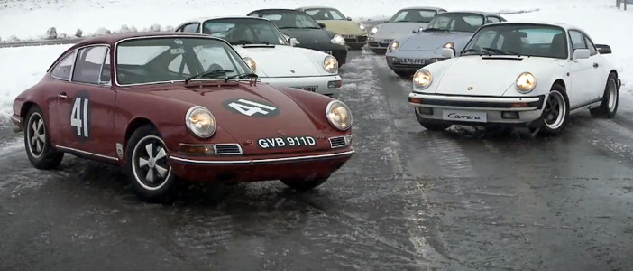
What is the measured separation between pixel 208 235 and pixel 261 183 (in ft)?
5.51

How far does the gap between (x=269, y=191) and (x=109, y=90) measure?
154cm

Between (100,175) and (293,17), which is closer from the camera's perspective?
(100,175)

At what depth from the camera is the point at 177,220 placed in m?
5.96

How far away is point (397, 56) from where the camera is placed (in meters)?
15.9

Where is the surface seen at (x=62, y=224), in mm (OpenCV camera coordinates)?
(-1751, 613, 5902)

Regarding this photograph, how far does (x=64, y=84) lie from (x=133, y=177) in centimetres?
159

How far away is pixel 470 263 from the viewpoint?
5.01 m

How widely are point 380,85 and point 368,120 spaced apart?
13.5 ft

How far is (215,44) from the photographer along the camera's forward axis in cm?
775

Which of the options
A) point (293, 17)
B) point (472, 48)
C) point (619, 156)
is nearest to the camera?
point (619, 156)

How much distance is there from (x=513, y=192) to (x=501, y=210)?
0.64 metres

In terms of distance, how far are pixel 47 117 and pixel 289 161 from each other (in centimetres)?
274

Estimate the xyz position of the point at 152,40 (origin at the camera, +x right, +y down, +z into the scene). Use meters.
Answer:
(-1.43, -0.83, 7.45)

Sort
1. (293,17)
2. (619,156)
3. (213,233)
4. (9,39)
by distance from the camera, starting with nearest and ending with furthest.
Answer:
1. (213,233)
2. (619,156)
3. (293,17)
4. (9,39)

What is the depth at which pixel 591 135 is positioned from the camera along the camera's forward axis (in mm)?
10047

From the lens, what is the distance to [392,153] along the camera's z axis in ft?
28.8

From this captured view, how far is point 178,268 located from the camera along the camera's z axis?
4.89m

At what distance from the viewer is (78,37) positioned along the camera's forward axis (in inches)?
1309

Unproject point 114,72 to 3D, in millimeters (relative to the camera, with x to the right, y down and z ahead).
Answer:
(-1673, -520, 7102)

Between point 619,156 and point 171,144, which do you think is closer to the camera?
point 171,144

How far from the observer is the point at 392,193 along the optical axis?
22.5ft

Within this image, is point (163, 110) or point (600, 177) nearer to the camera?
point (163, 110)
